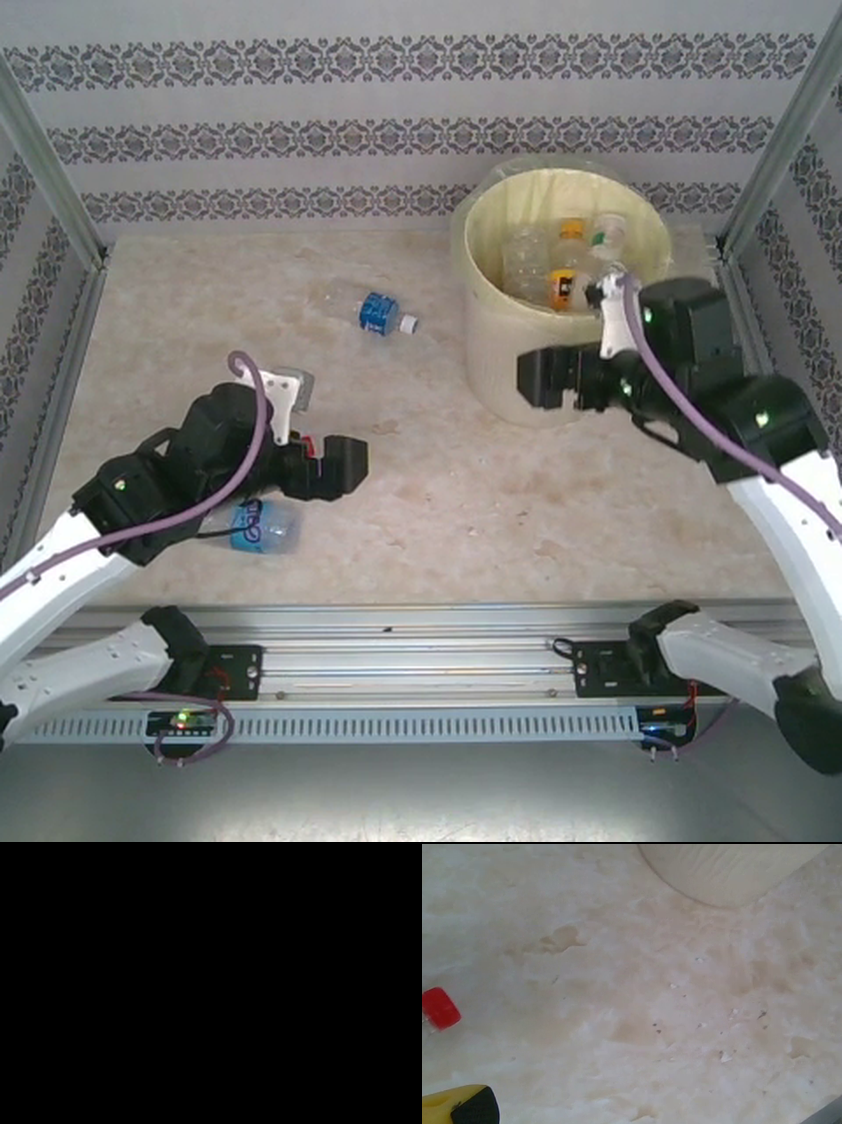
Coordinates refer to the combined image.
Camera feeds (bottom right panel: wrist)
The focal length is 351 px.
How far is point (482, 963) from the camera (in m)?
0.32
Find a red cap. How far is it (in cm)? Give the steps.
Location: (438, 1010)
Opposite edges: (427, 990), (450, 1025)
Size in the image = sqrt((450 - 427)^2 + (1025 - 990)^2) = 42 px
Actual size ≈ 3.1 cm
Distance = focal length * actual size / size in the image = 351 * 3.1 / 42 = 25.9 cm
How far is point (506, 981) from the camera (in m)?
0.33
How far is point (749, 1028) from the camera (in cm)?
41.2
